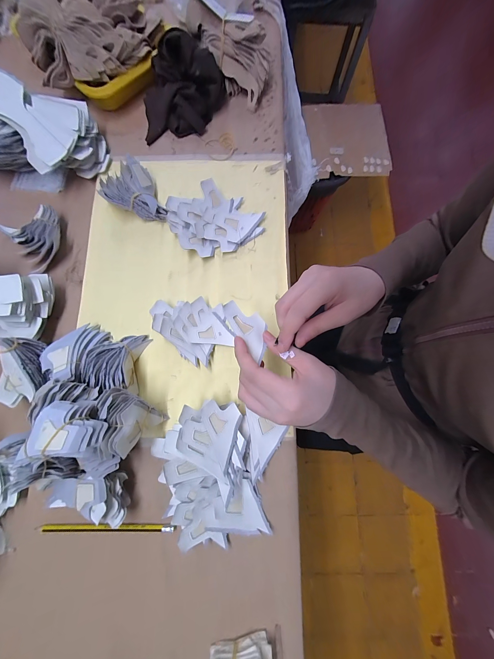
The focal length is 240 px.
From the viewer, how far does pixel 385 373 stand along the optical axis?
15.47 inches

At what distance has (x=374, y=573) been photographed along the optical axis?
902 millimetres

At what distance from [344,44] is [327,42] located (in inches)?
4.07

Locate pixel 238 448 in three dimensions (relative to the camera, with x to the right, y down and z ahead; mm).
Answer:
(-11, 147, 300)

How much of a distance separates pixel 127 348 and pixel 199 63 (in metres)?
0.452

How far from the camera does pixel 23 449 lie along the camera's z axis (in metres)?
0.240

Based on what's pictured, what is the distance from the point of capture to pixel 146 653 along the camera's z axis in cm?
28.3

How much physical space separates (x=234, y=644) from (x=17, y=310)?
478mm

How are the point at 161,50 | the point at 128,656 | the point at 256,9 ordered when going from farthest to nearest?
the point at 256,9, the point at 161,50, the point at 128,656

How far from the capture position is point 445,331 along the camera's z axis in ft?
0.777

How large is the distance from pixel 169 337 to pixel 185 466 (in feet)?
0.525

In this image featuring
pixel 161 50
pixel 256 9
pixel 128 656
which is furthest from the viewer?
pixel 256 9

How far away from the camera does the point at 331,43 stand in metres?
1.040

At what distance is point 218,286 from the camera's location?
1.223ft

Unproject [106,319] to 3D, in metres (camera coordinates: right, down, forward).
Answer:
(-0.208, -0.014, 0.361)

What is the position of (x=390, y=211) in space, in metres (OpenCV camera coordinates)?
(0.695, -0.575, 1.178)

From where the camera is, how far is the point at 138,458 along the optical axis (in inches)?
12.94

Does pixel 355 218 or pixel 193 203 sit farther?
pixel 355 218

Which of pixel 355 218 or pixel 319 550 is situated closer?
pixel 319 550

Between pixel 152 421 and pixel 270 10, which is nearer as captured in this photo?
pixel 152 421

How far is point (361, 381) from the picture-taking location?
398 millimetres

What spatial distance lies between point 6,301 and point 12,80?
0.316m

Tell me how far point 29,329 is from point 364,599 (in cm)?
133.4
